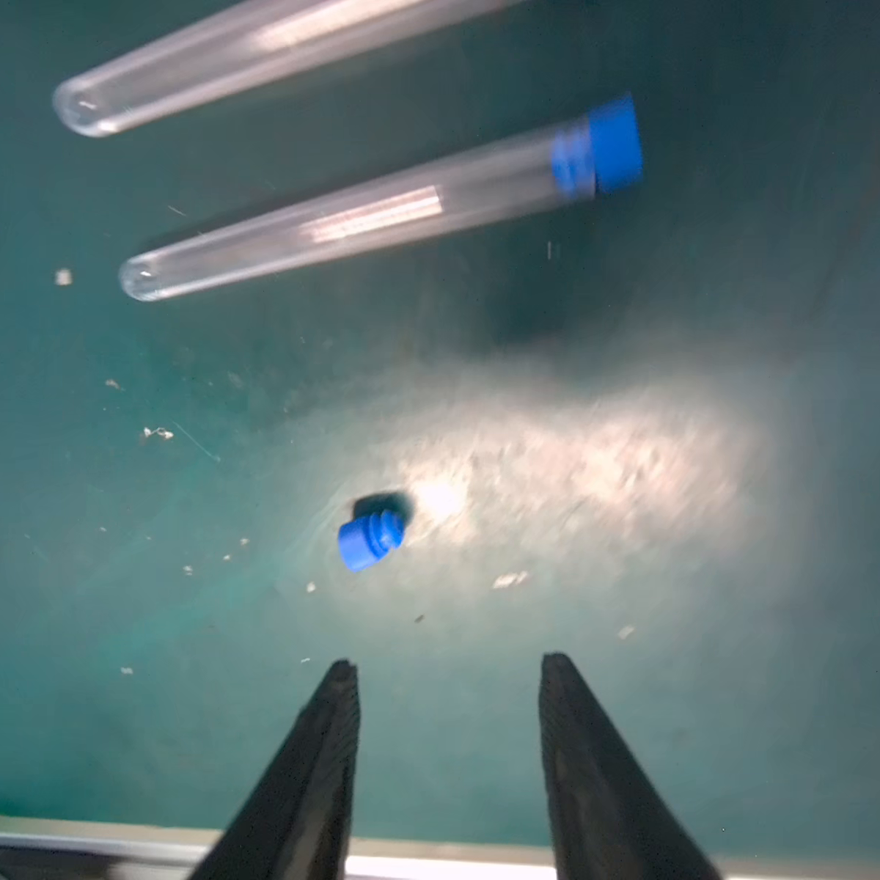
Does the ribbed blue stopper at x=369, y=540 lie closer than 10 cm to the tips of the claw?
yes
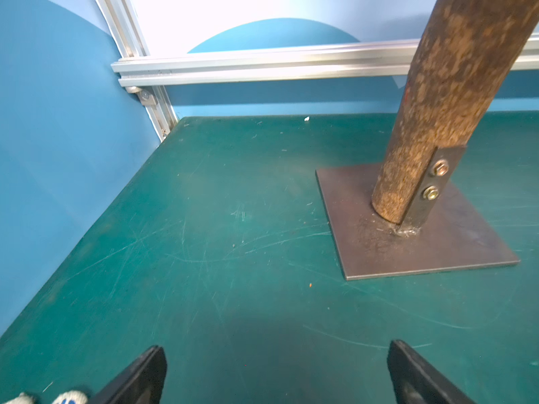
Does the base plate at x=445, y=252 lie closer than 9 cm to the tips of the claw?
no
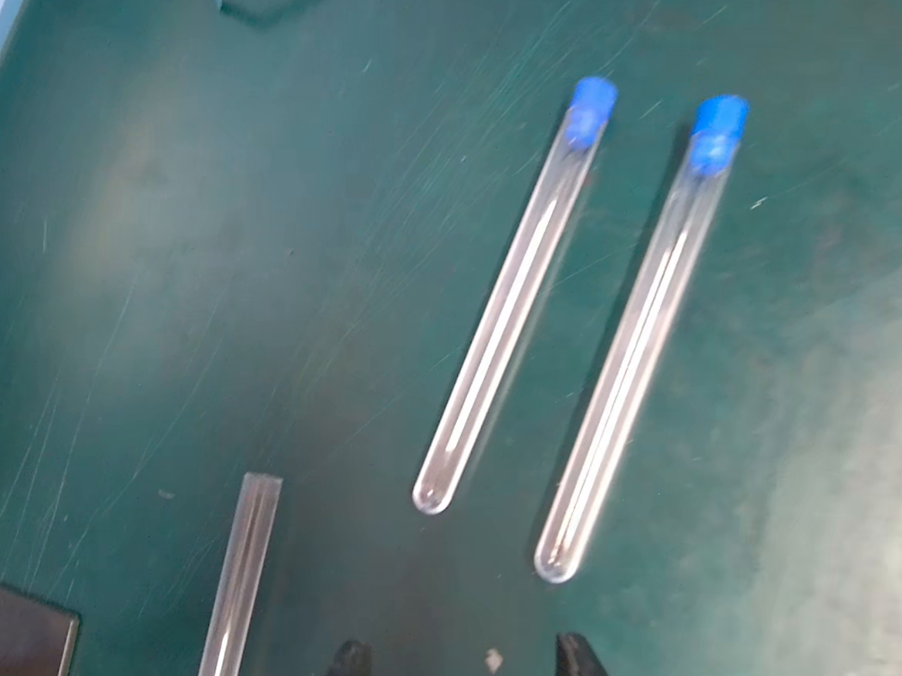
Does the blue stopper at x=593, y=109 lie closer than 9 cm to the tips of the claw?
no
